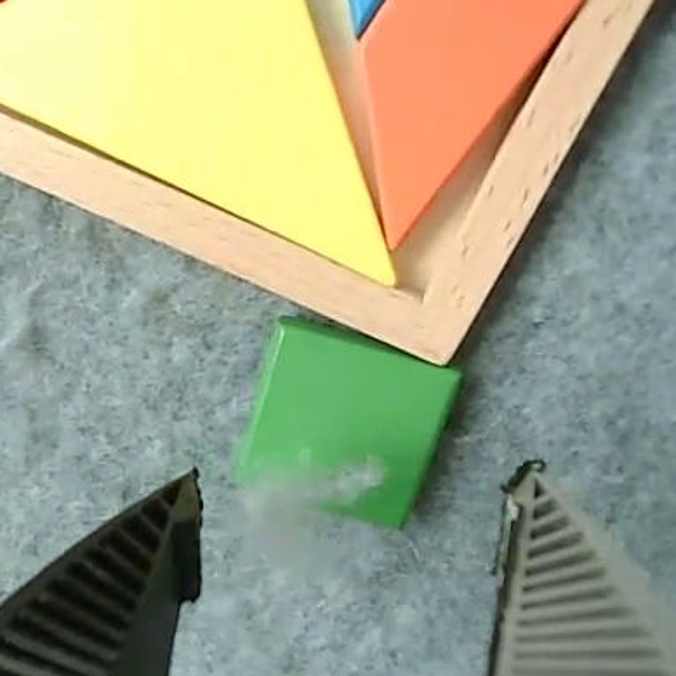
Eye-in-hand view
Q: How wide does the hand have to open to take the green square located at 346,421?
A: 3.5 cm
